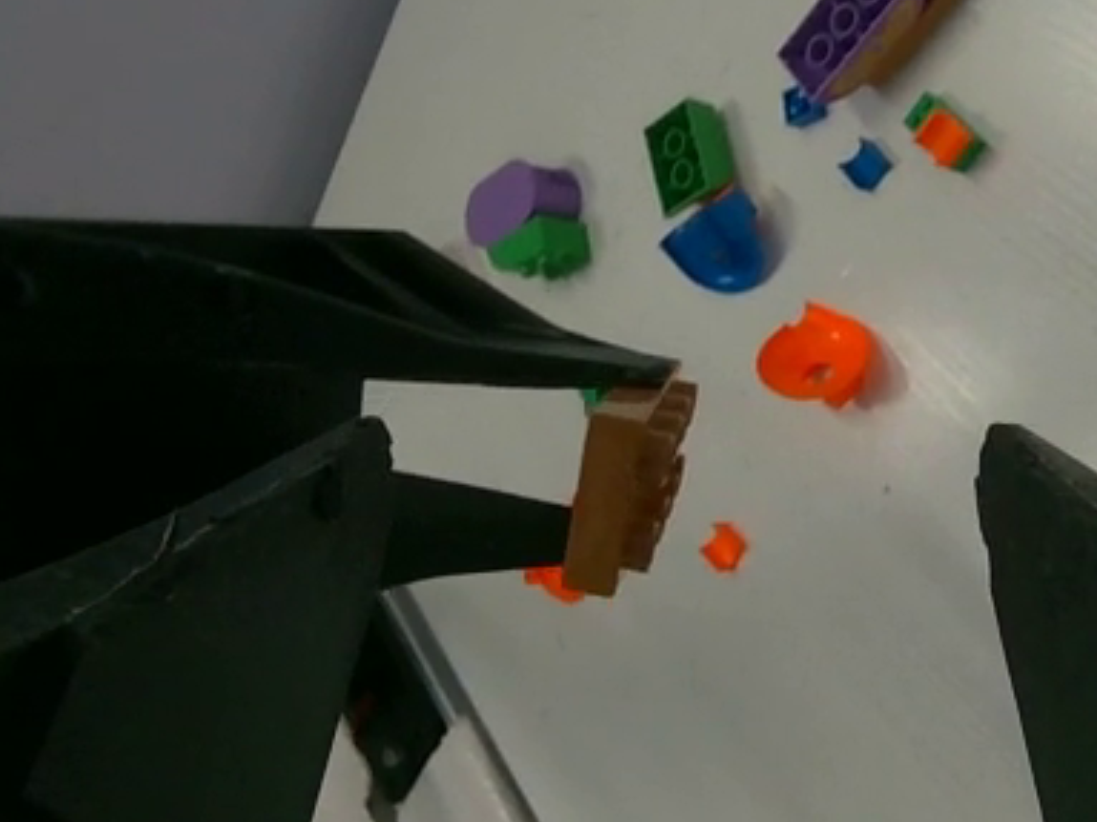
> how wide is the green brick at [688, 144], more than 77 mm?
No
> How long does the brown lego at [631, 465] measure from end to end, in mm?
36 mm
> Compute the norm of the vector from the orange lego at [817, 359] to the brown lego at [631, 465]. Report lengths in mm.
284 mm
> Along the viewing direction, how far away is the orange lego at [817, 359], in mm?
469 mm
